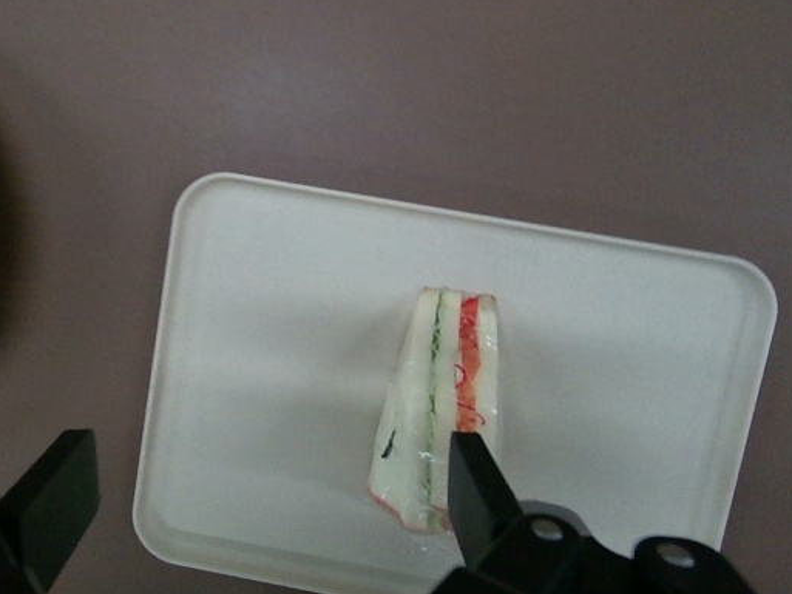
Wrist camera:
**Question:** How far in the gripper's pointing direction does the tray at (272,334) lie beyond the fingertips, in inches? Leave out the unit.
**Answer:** 8.9

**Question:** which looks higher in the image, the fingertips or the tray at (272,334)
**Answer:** the tray at (272,334)

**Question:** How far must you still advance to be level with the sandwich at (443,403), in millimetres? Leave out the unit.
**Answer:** 164

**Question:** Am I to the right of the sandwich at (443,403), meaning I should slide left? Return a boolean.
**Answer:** false

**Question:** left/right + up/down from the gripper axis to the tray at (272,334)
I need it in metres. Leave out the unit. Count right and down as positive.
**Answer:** -0.019, 0.042

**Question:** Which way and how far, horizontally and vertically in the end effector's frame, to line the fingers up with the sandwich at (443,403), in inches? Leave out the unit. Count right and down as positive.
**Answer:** 3.2, 2.5

